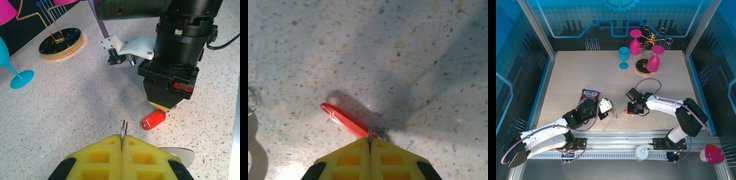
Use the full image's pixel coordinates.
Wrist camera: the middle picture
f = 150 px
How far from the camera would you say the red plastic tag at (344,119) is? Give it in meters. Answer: 0.109 meters, roughly.
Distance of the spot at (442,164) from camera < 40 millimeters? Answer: nope
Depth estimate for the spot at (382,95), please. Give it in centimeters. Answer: It's 10.2 centimeters away.
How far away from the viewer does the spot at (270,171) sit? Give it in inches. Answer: I'd say 6.6 inches.
